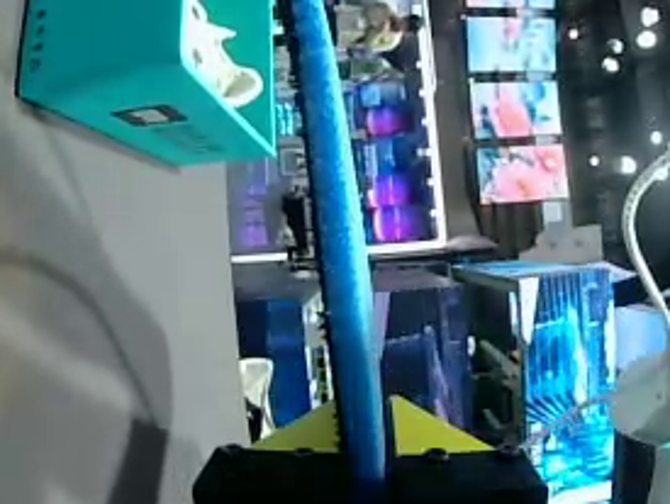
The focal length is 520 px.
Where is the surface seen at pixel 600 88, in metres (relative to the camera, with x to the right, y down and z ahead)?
(3.220, -1.979, 5.479)

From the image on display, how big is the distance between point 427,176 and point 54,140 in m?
5.982

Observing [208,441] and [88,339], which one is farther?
[208,441]

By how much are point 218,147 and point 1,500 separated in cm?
43.3

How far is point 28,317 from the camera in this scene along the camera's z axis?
331 mm

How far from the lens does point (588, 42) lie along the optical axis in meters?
5.509

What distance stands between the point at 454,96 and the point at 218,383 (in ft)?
19.286

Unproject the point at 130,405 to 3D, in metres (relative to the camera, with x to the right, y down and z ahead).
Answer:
(-0.209, 0.156, 0.479)

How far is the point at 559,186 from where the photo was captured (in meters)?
6.027

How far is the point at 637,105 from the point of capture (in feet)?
16.025

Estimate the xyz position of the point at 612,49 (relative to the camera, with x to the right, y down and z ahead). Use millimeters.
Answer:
(3229, -2362, 5088)

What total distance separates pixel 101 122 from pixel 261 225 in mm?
4141

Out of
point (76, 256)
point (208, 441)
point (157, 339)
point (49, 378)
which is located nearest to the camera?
point (49, 378)

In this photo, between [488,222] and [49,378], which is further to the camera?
[488,222]

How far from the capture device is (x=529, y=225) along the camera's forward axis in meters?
6.127

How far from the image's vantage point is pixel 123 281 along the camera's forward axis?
499 millimetres

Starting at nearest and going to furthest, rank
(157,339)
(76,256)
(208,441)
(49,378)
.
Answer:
1. (49,378)
2. (76,256)
3. (157,339)
4. (208,441)

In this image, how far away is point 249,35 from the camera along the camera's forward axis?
0.659 m

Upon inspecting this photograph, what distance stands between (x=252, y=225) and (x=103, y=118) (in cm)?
403.1

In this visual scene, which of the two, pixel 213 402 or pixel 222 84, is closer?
pixel 222 84

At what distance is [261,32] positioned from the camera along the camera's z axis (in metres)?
0.658

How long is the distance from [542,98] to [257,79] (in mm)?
6238

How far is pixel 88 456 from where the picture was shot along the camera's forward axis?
383 millimetres
